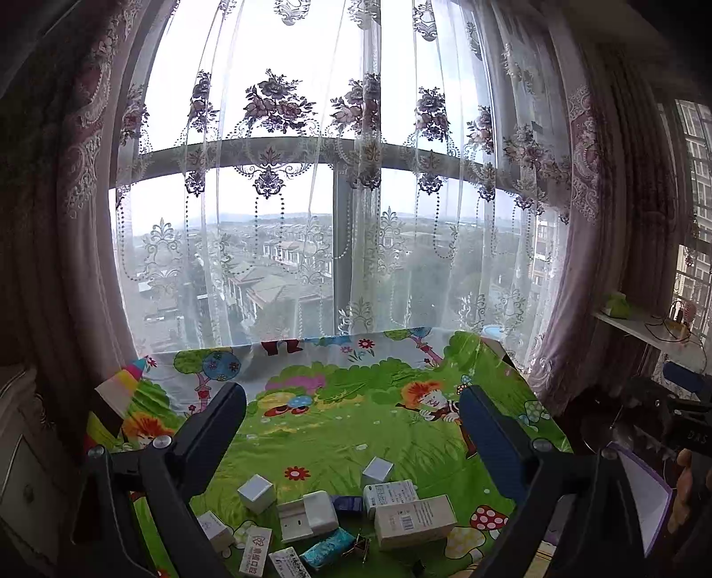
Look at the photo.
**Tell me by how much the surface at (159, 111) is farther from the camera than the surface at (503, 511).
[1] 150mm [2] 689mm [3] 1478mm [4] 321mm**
1

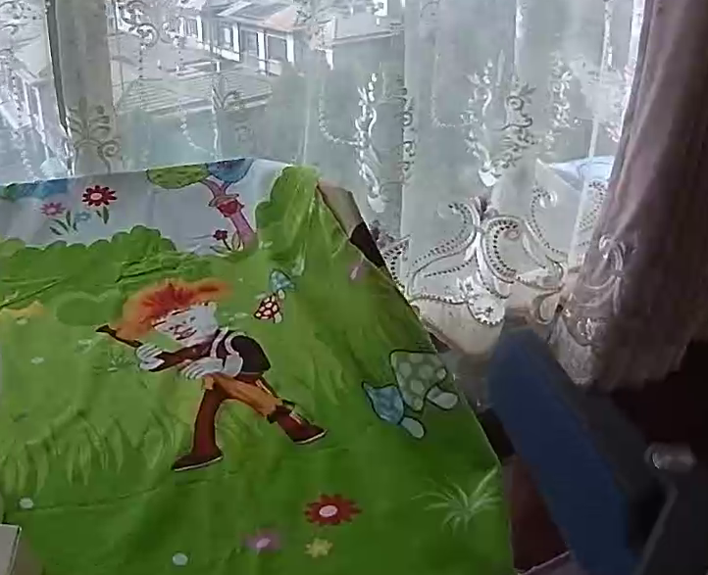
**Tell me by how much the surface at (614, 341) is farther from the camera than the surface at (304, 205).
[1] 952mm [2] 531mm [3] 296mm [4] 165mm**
2

